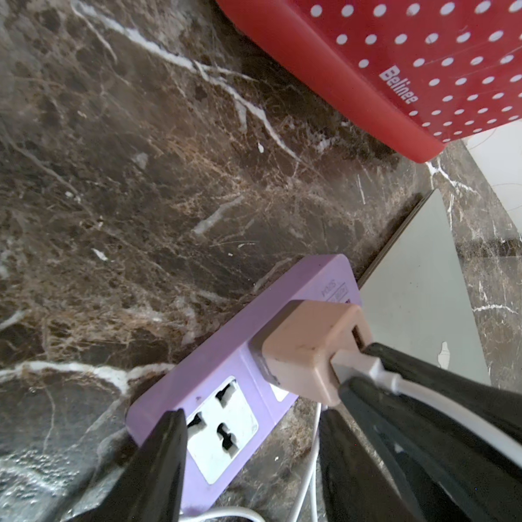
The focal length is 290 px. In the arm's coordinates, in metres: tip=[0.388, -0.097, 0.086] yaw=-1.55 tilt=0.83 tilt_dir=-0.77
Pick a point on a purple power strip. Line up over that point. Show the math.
Purple power strip: at (224, 361)
Where the gripper would land: (178, 382)
Offset right in the picture ≈ 0.019 m
Offset up in the picture ≈ 0.009 m
Picture right, in the arm's axes = (cos(yaw), sin(yaw)) = (cos(-1.55), sin(-1.55)) = (0.021, -1.000)
Picture up, in the arm's axes = (-sin(yaw), cos(yaw)) = (1.000, 0.021)
Move = offset right × picture right + offset up × picture up = 0.019 × (0.021, -1.000) + 0.009 × (1.000, 0.021) = (0.009, -0.019) m
New position = tip + move = (0.388, -0.097) + (0.009, -0.019) = (0.397, -0.116) m
Length of the move = √(0.009² + (-0.019)²) = 0.021 m
Lined up already (within 0.02 m)? 0.021 ≥ 0.02, so no
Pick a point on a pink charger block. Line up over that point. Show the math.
Pink charger block: at (301, 348)
Where the gripper would land: (178, 382)
Offset right in the picture ≈ 0.033 m
Offset up in the picture ≈ 0.018 m
Picture right, in the arm's axes = (cos(yaw), sin(yaw)) = (cos(-1.55), sin(-1.55)) = (0.021, -1.000)
Picture up, in the arm's axes = (-sin(yaw), cos(yaw)) = (1.000, 0.021)
Move = offset right × picture right + offset up × picture up = 0.033 × (0.021, -1.000) + 0.018 × (1.000, 0.021) = (0.019, -0.033) m
New position = tip + move = (0.388, -0.097) + (0.019, -0.033) = (0.407, -0.130) m
Length of the move = √(0.019² + (-0.033)²) = 0.038 m
Lined up already (within 0.02 m)? 0.038 ≥ 0.02, so no
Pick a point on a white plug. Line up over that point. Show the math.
White plug: at (359, 364)
Where the gripper would land: (178, 382)
Offset right in the picture ≈ 0.037 m
Offset up in the picture ≈ 0.016 m
Picture right, in the arm's axes = (cos(yaw), sin(yaw)) = (cos(-1.55), sin(-1.55)) = (0.021, -1.000)
Picture up, in the arm's axes = (-sin(yaw), cos(yaw)) = (1.000, 0.021)
Move = offset right × picture right + offset up × picture up = 0.037 × (0.021, -1.000) + 0.016 × (1.000, 0.021) = (0.017, -0.037) m
New position = tip + move = (0.388, -0.097) + (0.017, -0.037) = (0.405, -0.134) m
Length of the move = √(0.017² + (-0.037)²) = 0.041 m
Lined up already (within 0.02 m)? 0.041 ≥ 0.02, so no
